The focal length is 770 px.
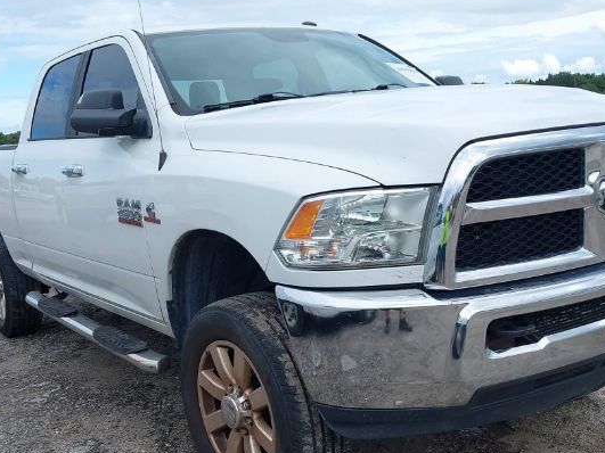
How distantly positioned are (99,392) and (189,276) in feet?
5.03

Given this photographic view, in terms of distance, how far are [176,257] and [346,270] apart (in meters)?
1.09

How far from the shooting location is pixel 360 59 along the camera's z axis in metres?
4.15

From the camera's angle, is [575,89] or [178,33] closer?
[575,89]

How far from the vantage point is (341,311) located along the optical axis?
228 cm

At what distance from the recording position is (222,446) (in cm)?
296

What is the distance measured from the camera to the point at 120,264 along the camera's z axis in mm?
3635

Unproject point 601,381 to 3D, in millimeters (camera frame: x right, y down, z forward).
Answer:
(1056, 552, 2772)

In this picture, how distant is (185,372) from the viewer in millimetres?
3017

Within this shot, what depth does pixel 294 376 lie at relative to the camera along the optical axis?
2.49m

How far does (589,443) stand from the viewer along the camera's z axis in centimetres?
337

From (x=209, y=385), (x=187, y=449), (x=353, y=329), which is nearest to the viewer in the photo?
(x=353, y=329)

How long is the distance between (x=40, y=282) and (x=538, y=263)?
148 inches

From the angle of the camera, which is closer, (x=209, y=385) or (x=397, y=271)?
(x=397, y=271)

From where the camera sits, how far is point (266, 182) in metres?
2.58

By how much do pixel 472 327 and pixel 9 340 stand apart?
434 cm

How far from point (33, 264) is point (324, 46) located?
7.64 feet

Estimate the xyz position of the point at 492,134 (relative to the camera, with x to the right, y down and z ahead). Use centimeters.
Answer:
(57, -27, 235)

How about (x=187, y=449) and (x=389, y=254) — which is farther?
(x=187, y=449)

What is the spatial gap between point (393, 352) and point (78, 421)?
2.28 metres

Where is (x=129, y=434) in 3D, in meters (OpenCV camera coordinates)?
(-0.85, 1.02, 3.72)

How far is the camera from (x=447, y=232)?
226 cm

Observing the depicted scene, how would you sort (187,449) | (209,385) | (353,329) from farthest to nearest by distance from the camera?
(187,449) > (209,385) > (353,329)
